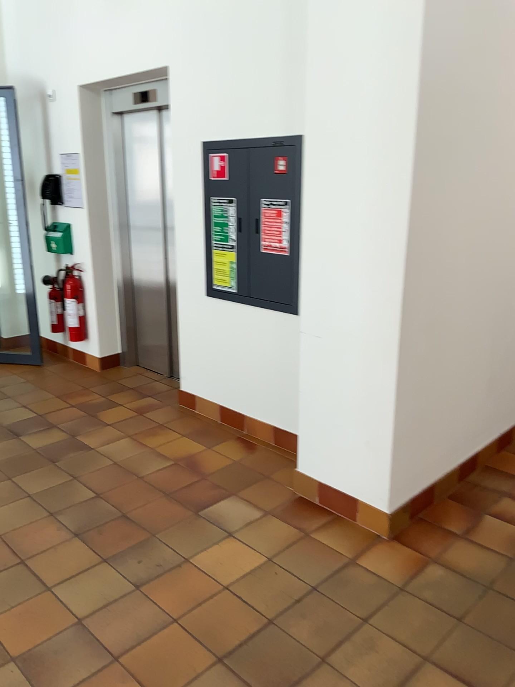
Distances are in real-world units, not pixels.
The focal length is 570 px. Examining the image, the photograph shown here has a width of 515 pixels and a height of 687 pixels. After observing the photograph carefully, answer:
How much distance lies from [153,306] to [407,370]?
9.31 ft

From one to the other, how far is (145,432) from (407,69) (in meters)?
2.62

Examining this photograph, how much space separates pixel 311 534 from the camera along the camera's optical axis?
104 inches

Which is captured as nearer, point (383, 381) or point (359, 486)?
point (383, 381)

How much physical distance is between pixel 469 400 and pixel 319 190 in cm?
134

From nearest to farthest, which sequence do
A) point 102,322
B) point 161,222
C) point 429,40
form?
point 429,40 < point 161,222 < point 102,322

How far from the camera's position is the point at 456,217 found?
248cm

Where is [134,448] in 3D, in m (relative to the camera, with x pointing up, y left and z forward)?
(-0.69, 0.75, 3.51)

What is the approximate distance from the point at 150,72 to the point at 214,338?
1832mm

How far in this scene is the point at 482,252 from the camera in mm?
2727

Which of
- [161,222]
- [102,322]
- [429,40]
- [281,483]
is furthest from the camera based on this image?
[102,322]

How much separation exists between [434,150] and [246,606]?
1934mm

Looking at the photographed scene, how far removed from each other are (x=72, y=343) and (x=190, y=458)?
82.4 inches

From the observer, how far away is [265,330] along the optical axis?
3.47 m

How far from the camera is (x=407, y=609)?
219cm

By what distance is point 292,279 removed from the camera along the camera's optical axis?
10.6 ft

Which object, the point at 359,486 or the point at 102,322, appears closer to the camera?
the point at 359,486

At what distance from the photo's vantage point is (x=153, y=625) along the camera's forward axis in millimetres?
2102

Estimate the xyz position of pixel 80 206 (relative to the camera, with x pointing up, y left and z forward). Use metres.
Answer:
(1.06, 1.44, 4.66)

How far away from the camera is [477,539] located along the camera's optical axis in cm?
263

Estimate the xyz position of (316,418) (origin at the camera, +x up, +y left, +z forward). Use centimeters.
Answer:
(-41, -30, 286)

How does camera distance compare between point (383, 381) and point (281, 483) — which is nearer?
point (383, 381)

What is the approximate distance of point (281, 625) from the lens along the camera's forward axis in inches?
83.0
